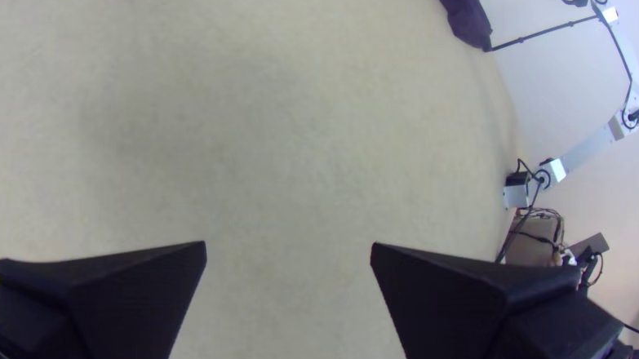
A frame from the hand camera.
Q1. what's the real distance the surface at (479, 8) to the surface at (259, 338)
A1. about 31.7 inches

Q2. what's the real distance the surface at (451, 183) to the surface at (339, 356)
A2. about 11.5 inches

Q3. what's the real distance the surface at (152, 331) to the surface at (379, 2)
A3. about 17.6 inches

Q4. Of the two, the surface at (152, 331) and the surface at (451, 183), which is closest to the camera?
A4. the surface at (152, 331)

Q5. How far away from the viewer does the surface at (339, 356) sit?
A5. about 10.5 inches

